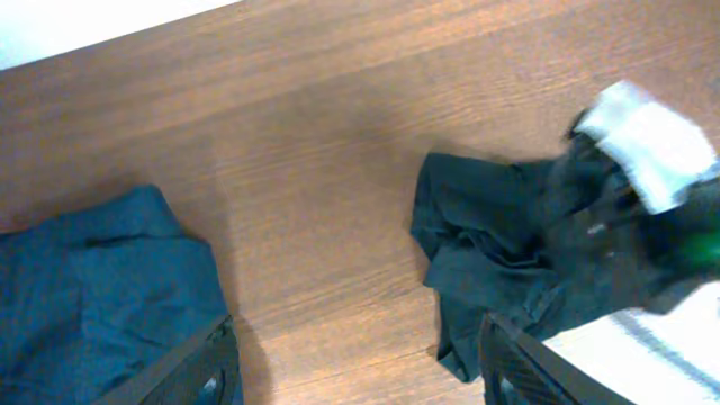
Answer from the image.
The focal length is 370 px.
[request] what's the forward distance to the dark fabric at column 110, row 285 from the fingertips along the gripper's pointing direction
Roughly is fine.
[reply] 22 centimetres.
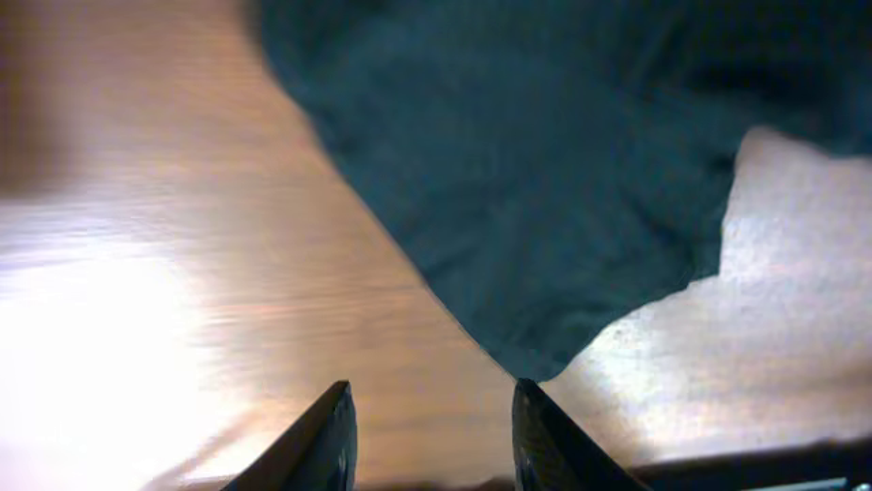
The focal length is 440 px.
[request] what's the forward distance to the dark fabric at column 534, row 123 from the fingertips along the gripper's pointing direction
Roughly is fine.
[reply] 11 centimetres.
